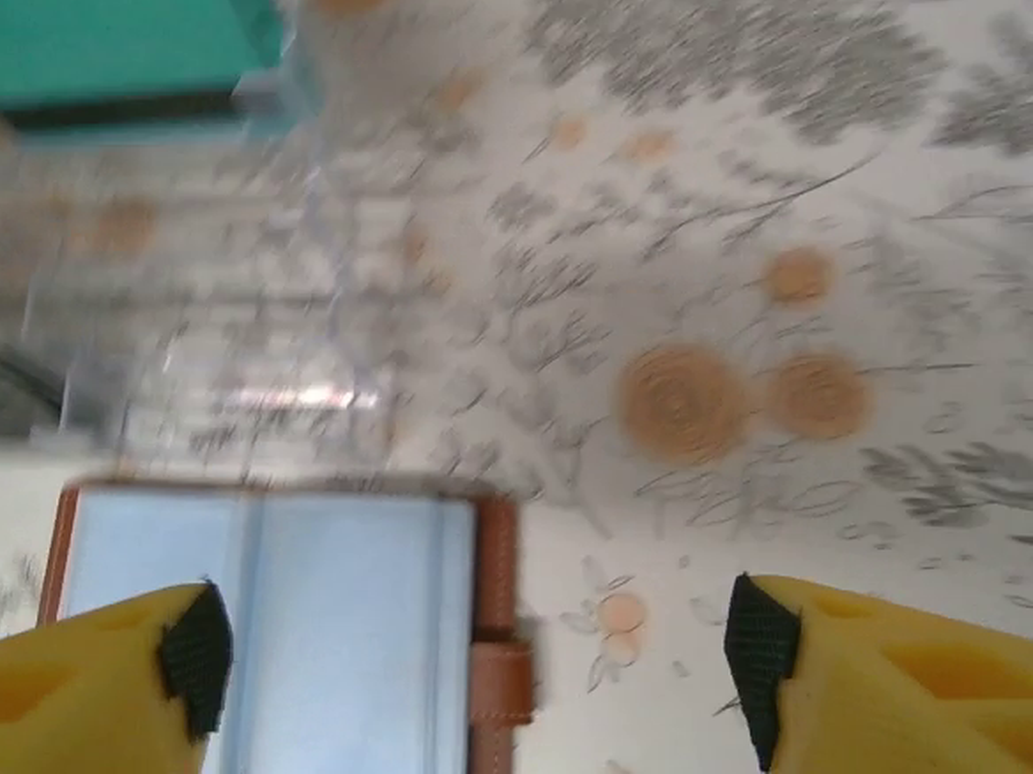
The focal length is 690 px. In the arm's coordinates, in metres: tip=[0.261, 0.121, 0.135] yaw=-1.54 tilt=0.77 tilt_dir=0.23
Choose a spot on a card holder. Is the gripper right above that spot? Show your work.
Card holder: at (499, 672)
Where the gripper would land: (554, 590)
Gap right in the image ≈ -0.017 m
Gap up in the image ≈ -0.022 m
Image right, in the arm's axes = (cos(yaw), sin(yaw)) = (cos(-1.54), sin(-1.54)) = (0.031, -1.000)
Image up, in the arm's axes = (-sin(yaw), cos(yaw)) = (1.000, 0.031)
Move = gap right · image right + gap up · image up = -0.017 · (0.031, -1.000) + (-0.022) · (1.000, 0.031) = (-0.023, 0.016) m
New position = tip + move = (0.261, 0.121) + (-0.023, 0.016) = (0.238, 0.137) m
Distance to move = √((-0.023)² + 0.016²) = 0.028 m
Lined up (within 0.02 m)? 0.028 ≥ 0.02, so no
